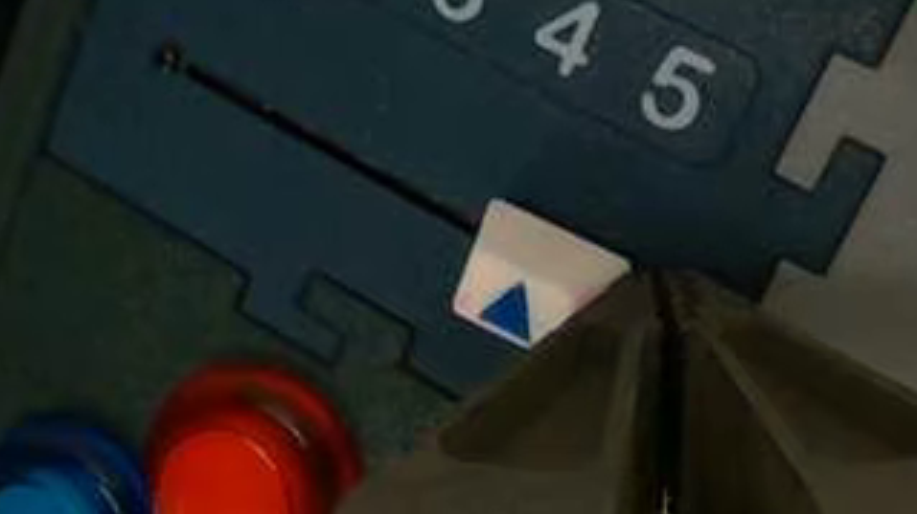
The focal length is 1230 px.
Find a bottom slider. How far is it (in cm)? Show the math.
Position in the image: (541, 271)
Edge pixels: (509, 339), (562, 231)
Size in the image = sqrt((562 - 509)^2 + (339 - 231)^2) = 120 px
Real size ≈ 1.5 cm
Distance = focal length * real size / size in the image = 1230 * 1.5 / 120 = 15.4 cm
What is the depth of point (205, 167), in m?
0.17
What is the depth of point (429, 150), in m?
0.16
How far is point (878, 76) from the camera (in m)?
0.14
